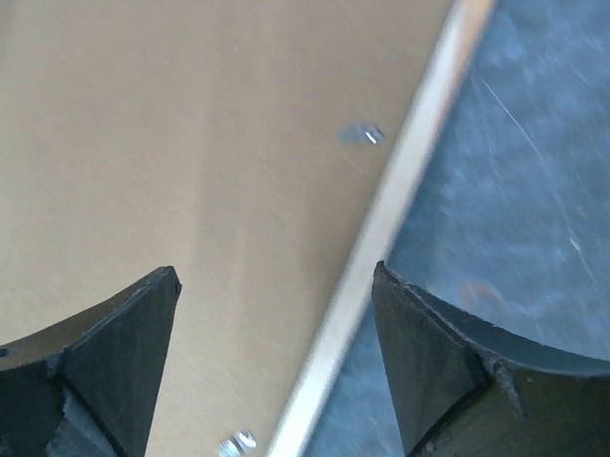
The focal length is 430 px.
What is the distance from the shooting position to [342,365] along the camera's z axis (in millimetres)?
234

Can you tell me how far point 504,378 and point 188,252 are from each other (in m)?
0.207

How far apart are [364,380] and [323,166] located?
0.119m

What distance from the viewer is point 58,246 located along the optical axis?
0.259m

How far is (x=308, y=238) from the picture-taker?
238 mm

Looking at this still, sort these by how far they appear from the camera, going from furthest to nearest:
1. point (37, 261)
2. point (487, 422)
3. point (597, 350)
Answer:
point (37, 261) > point (597, 350) > point (487, 422)

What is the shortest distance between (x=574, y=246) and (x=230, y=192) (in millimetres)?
182

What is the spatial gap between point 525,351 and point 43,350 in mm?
86

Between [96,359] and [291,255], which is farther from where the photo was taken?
[291,255]

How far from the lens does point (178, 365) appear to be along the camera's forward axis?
246 millimetres

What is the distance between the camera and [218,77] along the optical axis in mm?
248

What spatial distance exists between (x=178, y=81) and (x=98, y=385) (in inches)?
8.26

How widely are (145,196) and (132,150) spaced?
3.0 centimetres

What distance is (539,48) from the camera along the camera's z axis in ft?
0.737

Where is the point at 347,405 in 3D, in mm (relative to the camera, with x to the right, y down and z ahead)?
(23, 96, 233)

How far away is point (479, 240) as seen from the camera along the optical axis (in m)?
0.227

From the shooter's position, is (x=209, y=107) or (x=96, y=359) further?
(x=209, y=107)

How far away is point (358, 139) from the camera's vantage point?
0.236m

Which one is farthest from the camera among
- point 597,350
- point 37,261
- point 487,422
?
point 37,261

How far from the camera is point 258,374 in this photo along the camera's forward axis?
9.40 inches

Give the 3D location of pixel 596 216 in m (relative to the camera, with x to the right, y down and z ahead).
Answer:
(0.144, -0.006, 0.219)

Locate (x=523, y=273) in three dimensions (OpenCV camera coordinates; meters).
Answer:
(0.111, 0.023, 0.223)

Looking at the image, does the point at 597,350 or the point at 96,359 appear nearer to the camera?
the point at 96,359
